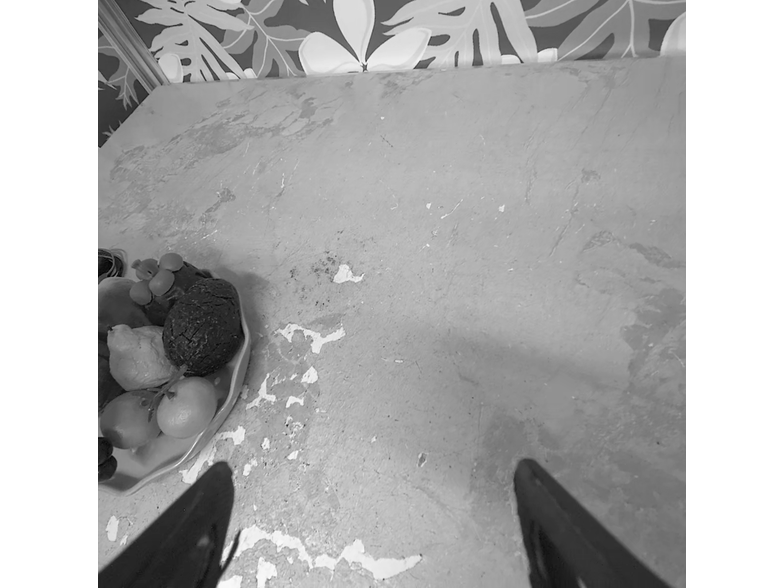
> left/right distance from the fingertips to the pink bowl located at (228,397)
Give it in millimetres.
left by 116 mm
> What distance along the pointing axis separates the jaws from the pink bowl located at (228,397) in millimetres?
141 mm
